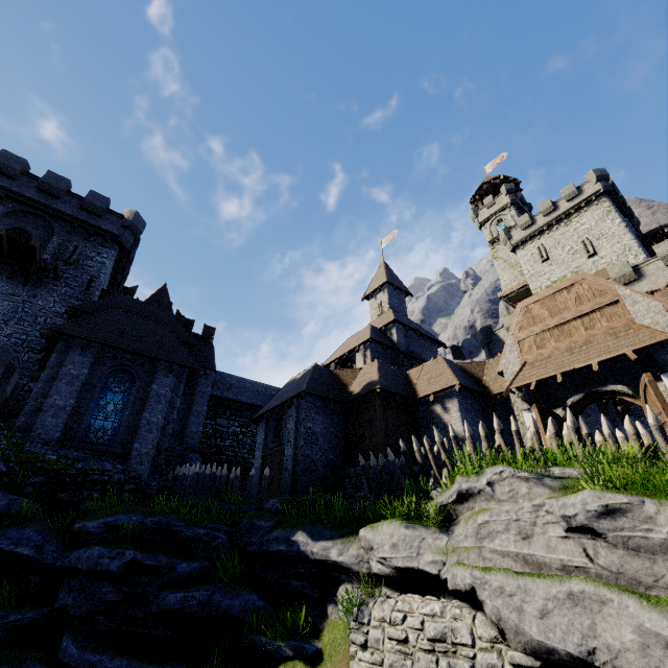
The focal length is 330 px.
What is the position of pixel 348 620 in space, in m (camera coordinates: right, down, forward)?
(0.36, 7.35, 8.56)

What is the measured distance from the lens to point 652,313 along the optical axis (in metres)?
12.6

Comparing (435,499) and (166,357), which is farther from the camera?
(166,357)

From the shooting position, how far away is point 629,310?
13211 millimetres

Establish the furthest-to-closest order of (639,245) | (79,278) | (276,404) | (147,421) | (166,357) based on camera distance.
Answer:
(639,245), (79,278), (276,404), (166,357), (147,421)

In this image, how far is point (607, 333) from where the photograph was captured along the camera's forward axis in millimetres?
13555

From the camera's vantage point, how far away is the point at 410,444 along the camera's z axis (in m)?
18.8

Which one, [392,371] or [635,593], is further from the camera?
[392,371]

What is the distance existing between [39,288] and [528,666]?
28.3m

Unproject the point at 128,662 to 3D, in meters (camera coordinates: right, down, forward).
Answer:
(-5.58, 8.93, 9.09)

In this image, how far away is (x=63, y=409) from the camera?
579 inches

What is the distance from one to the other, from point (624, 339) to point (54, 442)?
76.4 feet

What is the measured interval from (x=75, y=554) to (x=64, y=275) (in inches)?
746

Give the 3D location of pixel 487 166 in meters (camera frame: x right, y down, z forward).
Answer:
(26.37, -28.70, 57.22)

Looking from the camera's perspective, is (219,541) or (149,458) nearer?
(219,541)

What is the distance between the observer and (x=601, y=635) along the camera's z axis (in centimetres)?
493

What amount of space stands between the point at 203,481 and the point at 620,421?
26.0m

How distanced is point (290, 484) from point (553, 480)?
13.2 meters

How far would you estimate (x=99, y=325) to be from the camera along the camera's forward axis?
57.6 ft

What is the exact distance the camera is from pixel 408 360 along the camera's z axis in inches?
1074

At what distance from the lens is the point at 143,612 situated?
9883 mm

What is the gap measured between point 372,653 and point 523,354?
1344cm

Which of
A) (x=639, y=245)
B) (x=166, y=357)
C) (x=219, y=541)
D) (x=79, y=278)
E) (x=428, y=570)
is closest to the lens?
(x=428, y=570)
